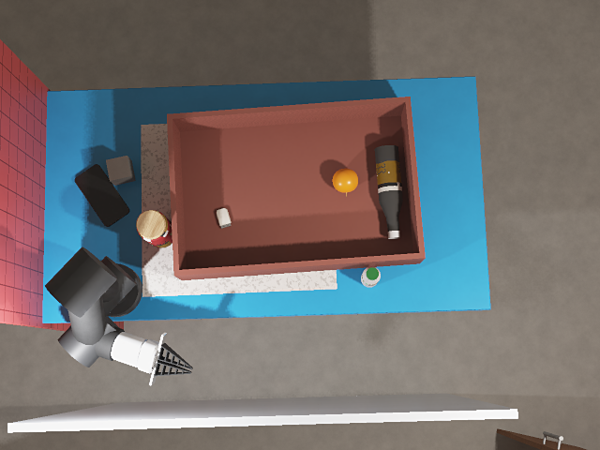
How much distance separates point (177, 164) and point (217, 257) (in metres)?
0.253

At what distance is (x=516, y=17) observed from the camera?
3.180 m

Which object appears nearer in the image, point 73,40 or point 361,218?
point 361,218

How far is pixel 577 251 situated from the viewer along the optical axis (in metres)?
3.032

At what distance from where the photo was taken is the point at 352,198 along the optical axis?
7.093ft

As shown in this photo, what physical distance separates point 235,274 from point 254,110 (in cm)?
40.5

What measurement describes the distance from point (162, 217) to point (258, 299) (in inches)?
12.68

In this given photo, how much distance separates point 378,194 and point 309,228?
0.639ft

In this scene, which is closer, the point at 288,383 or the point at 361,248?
the point at 361,248

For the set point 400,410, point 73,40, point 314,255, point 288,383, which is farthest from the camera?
point 73,40

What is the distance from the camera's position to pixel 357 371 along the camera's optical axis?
2981 mm

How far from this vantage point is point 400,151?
85.78 inches

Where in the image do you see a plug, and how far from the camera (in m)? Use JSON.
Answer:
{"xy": [223, 217], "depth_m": 2.152}

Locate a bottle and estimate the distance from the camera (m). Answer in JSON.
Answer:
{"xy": [370, 277], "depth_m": 2.010}

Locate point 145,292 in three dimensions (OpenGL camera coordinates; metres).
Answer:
(-0.388, -0.171, -2.137)

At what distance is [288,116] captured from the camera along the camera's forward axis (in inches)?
84.02

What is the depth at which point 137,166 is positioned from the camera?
7.190 ft

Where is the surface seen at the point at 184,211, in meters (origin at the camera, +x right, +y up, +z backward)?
(-0.295, 0.035, -2.166)

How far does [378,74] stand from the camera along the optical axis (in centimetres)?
315.6
